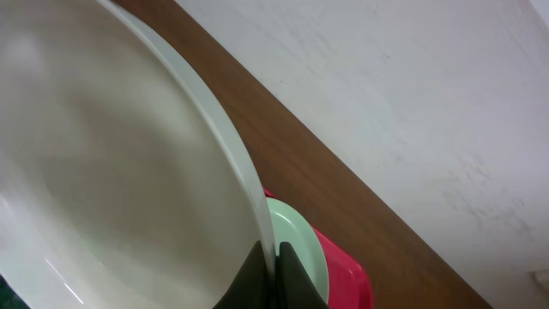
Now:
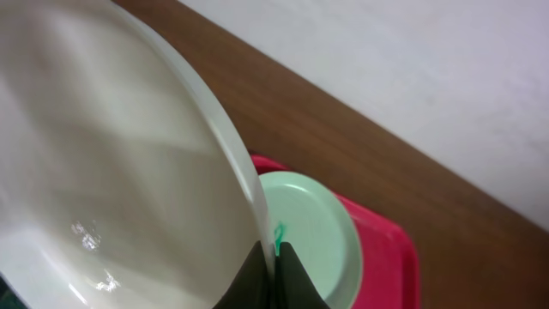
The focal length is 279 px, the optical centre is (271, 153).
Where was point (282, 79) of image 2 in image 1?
[277, 113]
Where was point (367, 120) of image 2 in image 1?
[342, 164]
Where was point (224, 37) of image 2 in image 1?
[232, 63]
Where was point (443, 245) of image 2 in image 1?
[392, 288]
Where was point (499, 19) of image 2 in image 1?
[461, 106]
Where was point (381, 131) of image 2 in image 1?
[352, 176]
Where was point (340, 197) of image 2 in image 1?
[315, 230]
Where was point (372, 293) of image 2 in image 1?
out of view
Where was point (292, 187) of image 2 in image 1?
[276, 214]
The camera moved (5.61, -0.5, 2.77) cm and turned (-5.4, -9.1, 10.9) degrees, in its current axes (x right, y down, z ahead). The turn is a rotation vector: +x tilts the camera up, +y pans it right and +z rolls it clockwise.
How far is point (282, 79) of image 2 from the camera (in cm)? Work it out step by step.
In image 1: (277, 113)
Lens distortion: small
With the camera's turn undone = (277, 113) rotated by (5.4, 9.1, -10.9) degrees = (312, 80)
Shift in x = 312 - 282 = 30 px
Pixels from centre = 312 - 271 = 41 px
Depth = (focal length * move right - pixels from centre * move ahead) / shift = (279 * 5.61 - 41 * 2.77) / 30 = (1565.19 - 113.57) / 30 = 1451.62 / 30 = 48.4 cm
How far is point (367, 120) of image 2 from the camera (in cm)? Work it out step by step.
In image 1: (342, 164)
Lens distortion: small
With the camera's turn undone = (342, 164) rotated by (5.4, 9.1, -10.9) degrees = (390, 119)
Shift in x = 390 - 367 = 23 px
Pixels from centre = 390 - 271 = 119 px
Depth = (focal length * move right - pixels from centre * move ahead) / shift = (279 * 5.61 - 119 * 2.77) / 23 = (1565.19 - 329.63) / 23 = 1235.56 / 23 = 53.7 cm
